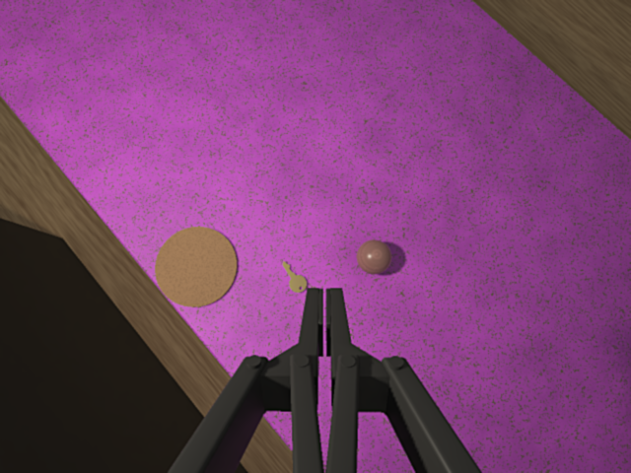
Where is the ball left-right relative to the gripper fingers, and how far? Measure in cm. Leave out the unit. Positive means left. -6
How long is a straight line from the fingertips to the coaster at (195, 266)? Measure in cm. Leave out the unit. 33
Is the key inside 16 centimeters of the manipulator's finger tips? No
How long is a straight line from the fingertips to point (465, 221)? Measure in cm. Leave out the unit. 36
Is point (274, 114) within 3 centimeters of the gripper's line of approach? No
